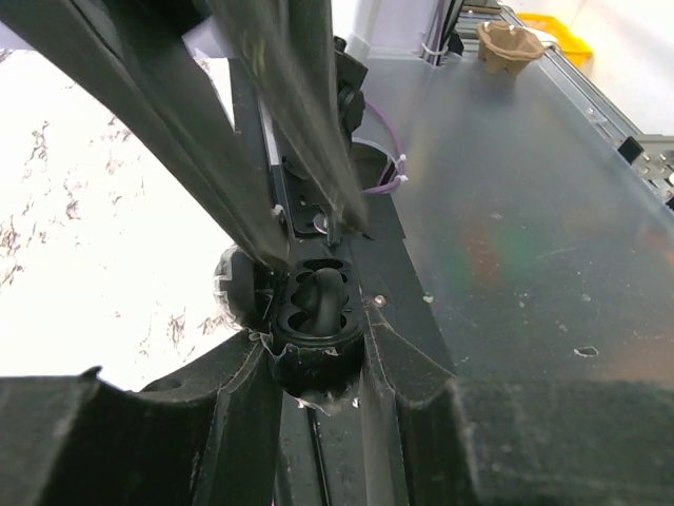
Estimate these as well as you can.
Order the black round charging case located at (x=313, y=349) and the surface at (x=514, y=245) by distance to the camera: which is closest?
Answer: The black round charging case located at (x=313, y=349).
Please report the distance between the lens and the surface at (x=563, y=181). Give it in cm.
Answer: Roughly 53.4 cm.
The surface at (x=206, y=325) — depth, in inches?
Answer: Around 13.2 in.
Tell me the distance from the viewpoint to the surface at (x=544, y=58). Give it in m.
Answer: 0.762 m.
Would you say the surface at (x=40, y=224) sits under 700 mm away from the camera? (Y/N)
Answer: Y
